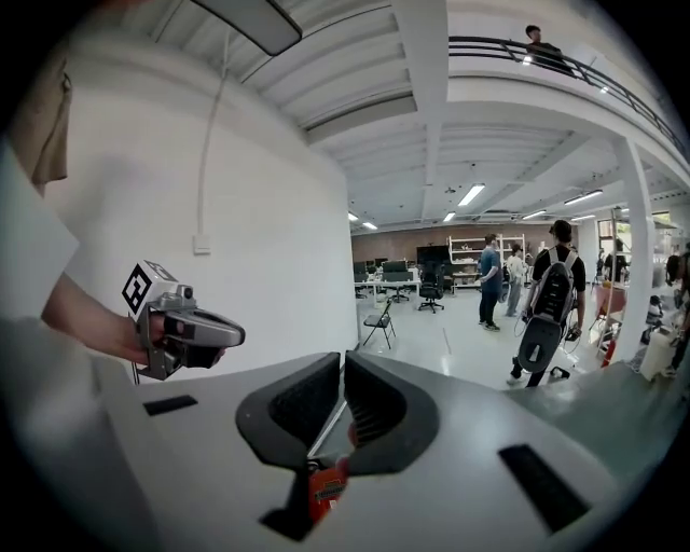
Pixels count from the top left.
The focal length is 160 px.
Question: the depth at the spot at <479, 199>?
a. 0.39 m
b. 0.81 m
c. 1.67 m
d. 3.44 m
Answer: d.

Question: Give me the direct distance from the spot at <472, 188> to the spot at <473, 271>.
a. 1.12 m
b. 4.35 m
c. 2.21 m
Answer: b.

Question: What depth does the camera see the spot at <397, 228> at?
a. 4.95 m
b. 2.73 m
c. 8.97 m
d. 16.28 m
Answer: a.

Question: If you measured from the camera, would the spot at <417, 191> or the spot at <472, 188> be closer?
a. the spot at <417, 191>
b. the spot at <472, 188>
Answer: b.

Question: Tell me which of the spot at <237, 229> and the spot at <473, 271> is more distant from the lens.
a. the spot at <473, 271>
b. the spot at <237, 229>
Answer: a.

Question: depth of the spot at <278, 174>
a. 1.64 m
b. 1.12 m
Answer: b.

